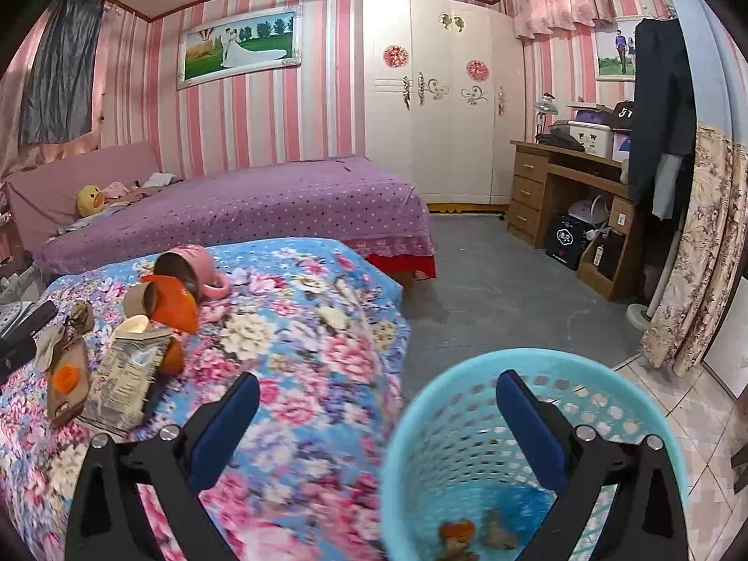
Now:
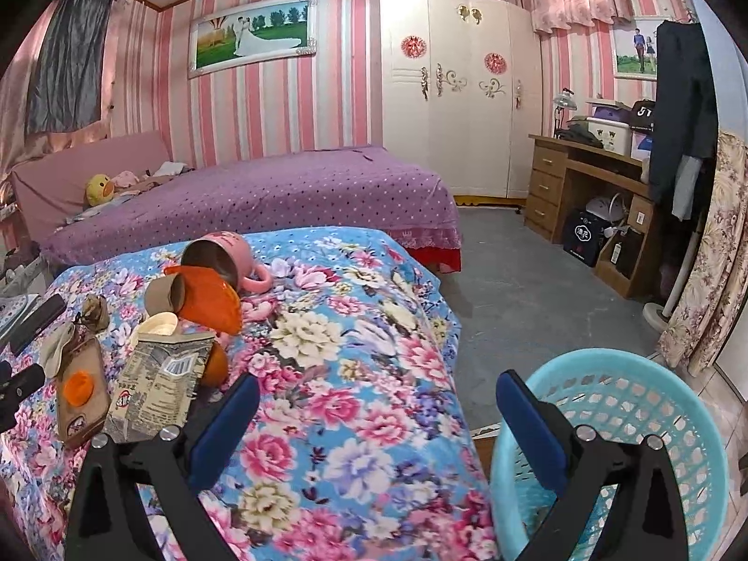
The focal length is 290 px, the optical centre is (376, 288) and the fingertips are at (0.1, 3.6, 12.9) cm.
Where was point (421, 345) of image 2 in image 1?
[346, 343]
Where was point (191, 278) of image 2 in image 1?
[162, 286]
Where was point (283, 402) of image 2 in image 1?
[221, 388]
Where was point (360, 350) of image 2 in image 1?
[288, 346]
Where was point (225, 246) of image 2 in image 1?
[188, 257]
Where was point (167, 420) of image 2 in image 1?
[130, 400]
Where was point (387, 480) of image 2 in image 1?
[289, 454]
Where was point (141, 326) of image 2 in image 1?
[119, 327]
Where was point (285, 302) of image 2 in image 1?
[237, 306]
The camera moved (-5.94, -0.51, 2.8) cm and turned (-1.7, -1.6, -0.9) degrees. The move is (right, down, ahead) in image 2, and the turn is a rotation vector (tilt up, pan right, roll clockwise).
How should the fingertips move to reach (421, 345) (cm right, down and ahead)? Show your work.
In image 1: (346, 343)
Lens distortion: small
Corrected for the turn = (346, 343) rotated by (1.7, 1.6, 0.9) degrees = (354, 334)
Shift in x = 354 - 421 = -67 px
Pixels from centre = 354 - 376 = -22 px
Depth = (focal length * move right - pixels from centre * move ahead) / shift = (290 * (-5.94) - (-22) * 2.8) / (-67) = (-1722.6 - (-61.6)) / (-67) = -1661 / (-67) = 24.8 cm
Right of the camera: about 4.0 cm
Down from the camera: about 5.0 cm
From the fingertips = (right, down, depth) - fingertips = (4.0, 5.0, 24.8) - (0.1, 3.6, 12.9) = (3.9, 1.4, 11.9) cm
Between the fingers? no
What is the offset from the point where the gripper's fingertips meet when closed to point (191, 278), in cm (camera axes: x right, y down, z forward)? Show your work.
In image 1: (162, 286)
Lens distortion: too large to triangulate
Depth by eye: about 26.4 cm
Right of the camera: about -19.7 cm
Down from the camera: about -1.0 cm
From the fingertips = (right, down, depth) - fingertips = (-19.7, -1.0, 26.4) - (0.1, 3.6, 12.9) = (-19.8, -4.6, 13.5) cm
Between the fingers? no
